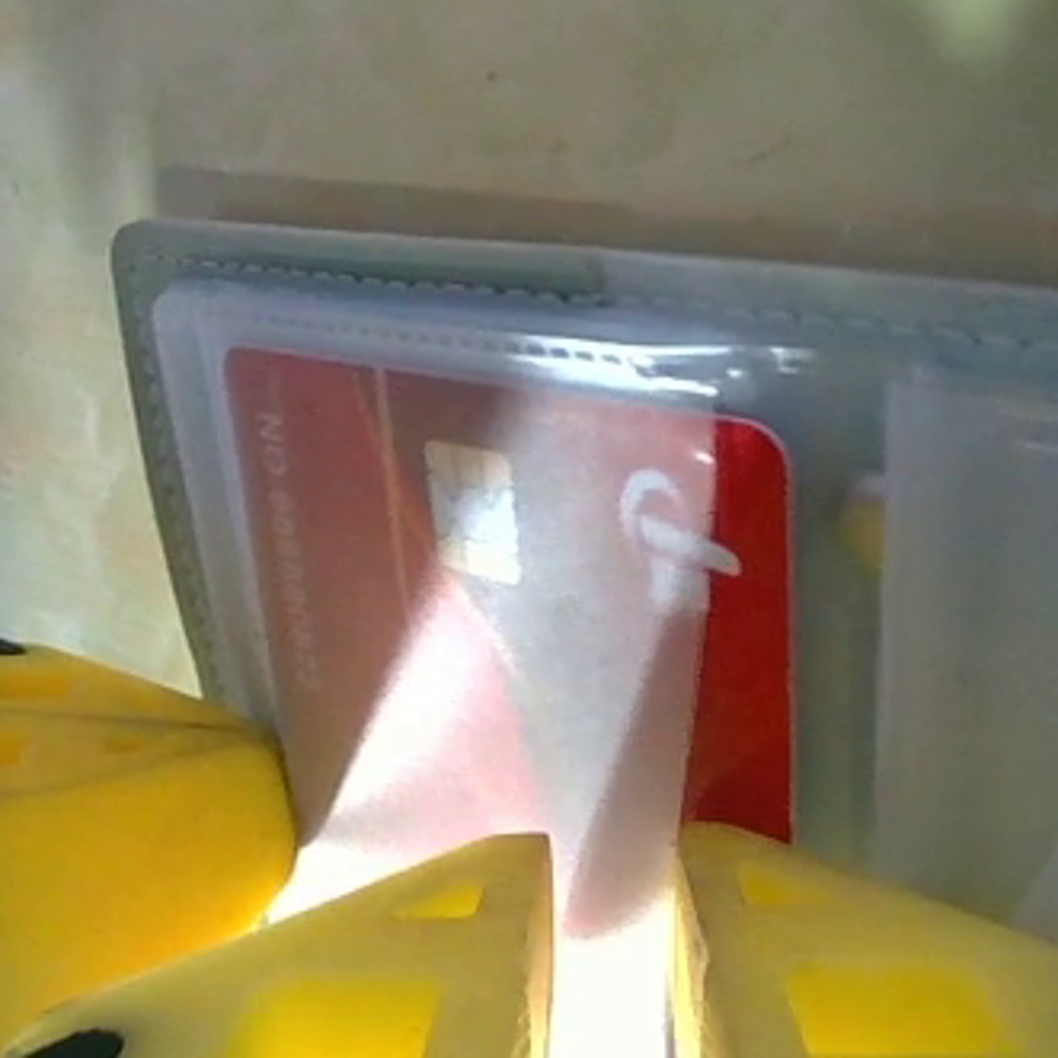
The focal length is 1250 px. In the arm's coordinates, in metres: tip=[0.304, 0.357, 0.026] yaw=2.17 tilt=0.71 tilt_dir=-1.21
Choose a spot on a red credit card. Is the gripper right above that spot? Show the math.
Red credit card: at (525, 583)
Spot straight below the gripper: (635, 869)
Gap right in the picture ≈ -0.010 m
Gap up in the picture ≈ 0.021 m
Picture right, in the arm's axes = (cos(yaw), sin(yaw)) = (cos(2.17), sin(2.17)) = (-0.564, 0.826)
Picture up, in the arm's axes = (-sin(yaw), cos(yaw)) = (-0.826, -0.564)
Move = gap right × picture right + gap up × picture up = -0.010 × (-0.564, 0.826) + 0.021 × (-0.826, -0.564) = (-0.012, -0.020) m
New position = tip + move = (0.304, 0.357) + (-0.012, -0.020) = (0.292, 0.337) m
Length of the move = √((-0.012)² + (-0.020)²) = 0.023 m
Lined up (within 0.02 m)? 0.023 ≥ 0.02, so no
